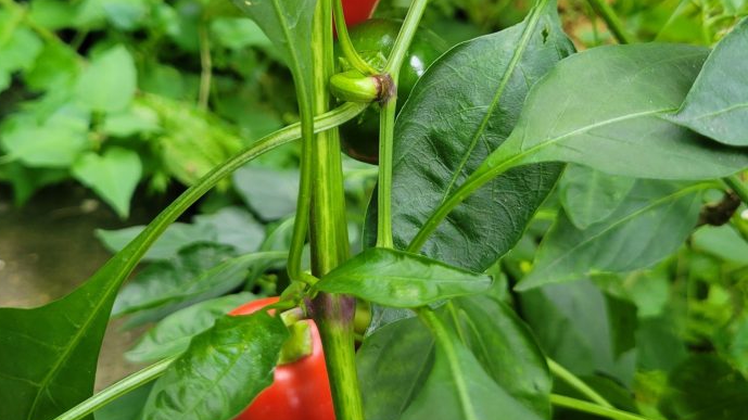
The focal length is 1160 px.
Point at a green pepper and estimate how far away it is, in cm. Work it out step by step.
Pixel: (378, 55)
Edges: (355, 158), (401, 23)
Apparent size = √((401 - 355)² + (158 - 23)²) = 143 px
Real size ≈ 5.3 cm
Distance = focal length × real size / apparent size = 1160 × 5.3 / 143 = 43.0 cm
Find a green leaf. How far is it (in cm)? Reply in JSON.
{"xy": [21, 402], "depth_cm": 36.8}
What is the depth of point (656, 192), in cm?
50.1
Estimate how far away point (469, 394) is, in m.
0.30
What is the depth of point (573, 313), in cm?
59.6
